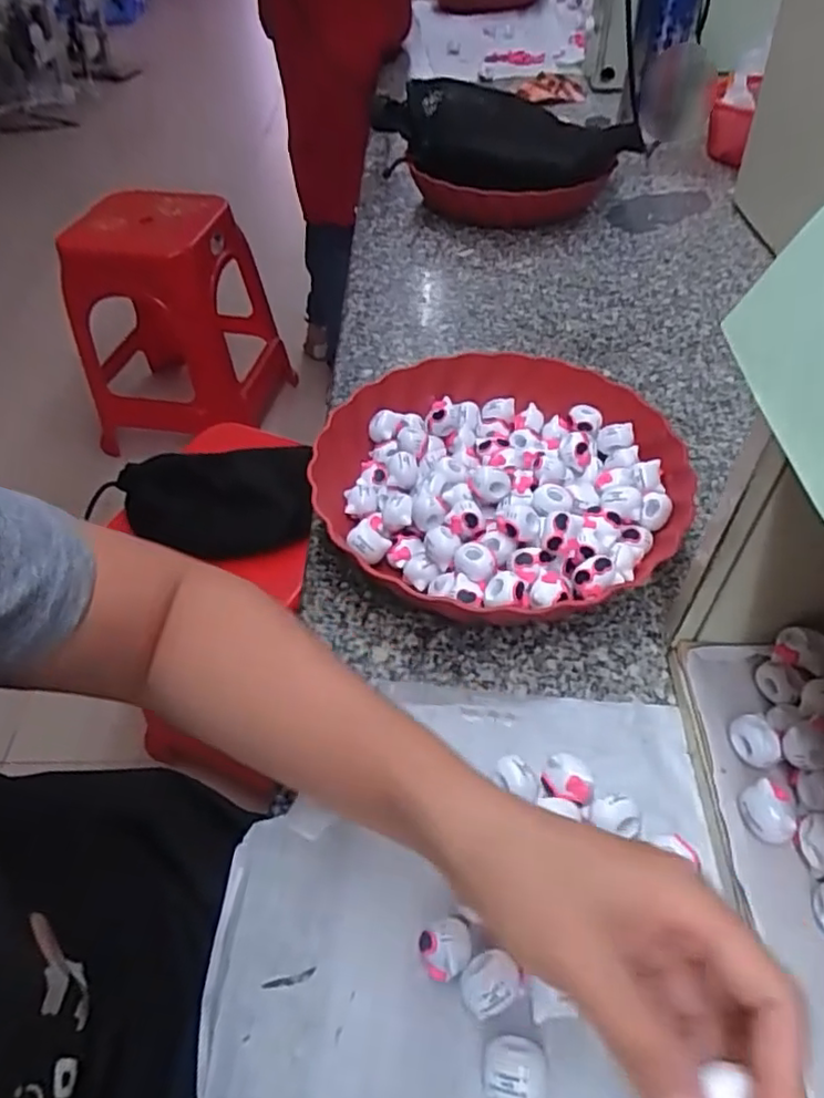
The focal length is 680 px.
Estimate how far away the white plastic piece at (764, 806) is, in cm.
31.5
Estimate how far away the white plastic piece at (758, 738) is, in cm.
33.9
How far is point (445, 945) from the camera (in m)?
0.282
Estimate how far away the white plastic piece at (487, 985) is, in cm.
28.6
